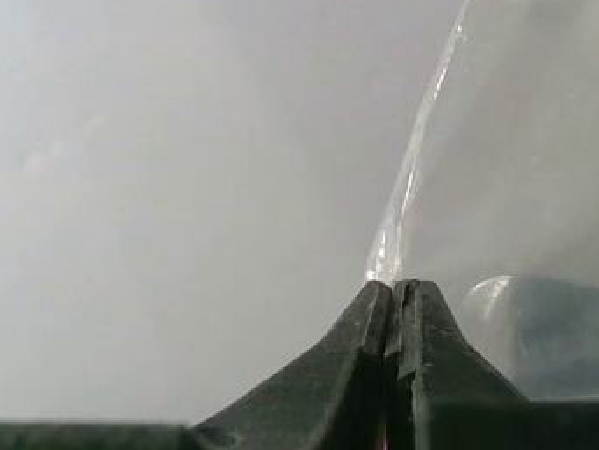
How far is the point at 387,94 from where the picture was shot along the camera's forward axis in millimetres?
757

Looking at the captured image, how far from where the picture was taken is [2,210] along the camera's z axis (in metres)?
0.824

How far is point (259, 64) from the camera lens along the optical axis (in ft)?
2.500

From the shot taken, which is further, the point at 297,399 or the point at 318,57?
the point at 318,57

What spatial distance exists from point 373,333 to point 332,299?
2.290 ft

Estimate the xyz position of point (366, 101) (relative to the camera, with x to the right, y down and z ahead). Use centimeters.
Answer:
(6.8, -12.4, 76.1)

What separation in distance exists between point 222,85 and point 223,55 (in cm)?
2.9

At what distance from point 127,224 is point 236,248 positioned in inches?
4.39

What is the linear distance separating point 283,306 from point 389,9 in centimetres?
32.6

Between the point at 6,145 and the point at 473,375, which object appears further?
the point at 6,145

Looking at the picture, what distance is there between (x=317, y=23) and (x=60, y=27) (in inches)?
9.59

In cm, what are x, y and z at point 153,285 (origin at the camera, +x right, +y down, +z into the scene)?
(-14.7, 6.2, 83.1)

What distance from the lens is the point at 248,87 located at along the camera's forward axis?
768 millimetres

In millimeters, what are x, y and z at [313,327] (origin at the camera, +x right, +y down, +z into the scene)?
(18, 110, 828)

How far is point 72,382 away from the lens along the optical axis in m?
0.867

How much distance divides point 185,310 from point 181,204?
11.4 centimetres

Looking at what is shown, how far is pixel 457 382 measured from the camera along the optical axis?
90 millimetres

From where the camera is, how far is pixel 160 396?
86.2 cm

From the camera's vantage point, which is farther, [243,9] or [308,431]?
[243,9]

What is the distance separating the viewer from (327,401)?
0.091m

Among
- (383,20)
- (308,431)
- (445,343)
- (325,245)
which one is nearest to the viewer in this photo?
(308,431)

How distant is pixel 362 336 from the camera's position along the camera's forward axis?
0.388ft

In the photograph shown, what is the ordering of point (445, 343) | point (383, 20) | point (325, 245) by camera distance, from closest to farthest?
1. point (445, 343)
2. point (383, 20)
3. point (325, 245)
